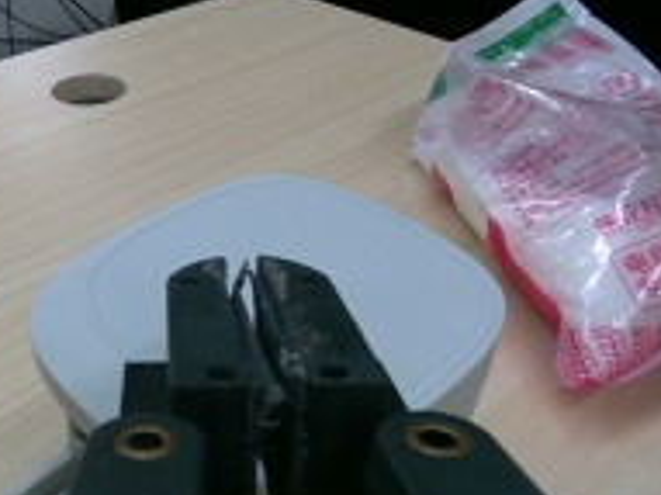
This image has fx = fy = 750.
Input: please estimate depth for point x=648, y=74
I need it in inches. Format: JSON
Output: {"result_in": 15.1}
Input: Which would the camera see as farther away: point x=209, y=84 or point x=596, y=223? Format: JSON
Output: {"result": "point x=209, y=84"}
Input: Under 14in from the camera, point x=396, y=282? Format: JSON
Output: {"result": true}
